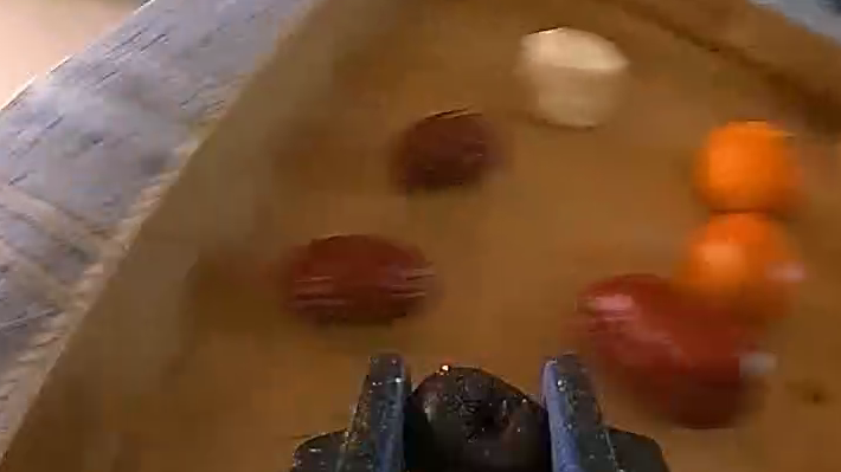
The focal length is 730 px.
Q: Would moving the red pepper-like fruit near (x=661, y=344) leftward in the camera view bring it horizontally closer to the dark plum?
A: yes
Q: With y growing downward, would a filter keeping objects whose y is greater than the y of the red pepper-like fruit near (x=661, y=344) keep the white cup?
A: no
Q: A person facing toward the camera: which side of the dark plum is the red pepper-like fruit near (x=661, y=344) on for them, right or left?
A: left
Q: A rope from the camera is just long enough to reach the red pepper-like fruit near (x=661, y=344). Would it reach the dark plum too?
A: yes
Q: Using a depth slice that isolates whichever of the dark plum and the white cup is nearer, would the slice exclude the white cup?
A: yes
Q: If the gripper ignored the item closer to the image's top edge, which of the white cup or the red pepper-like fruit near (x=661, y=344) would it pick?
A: the red pepper-like fruit
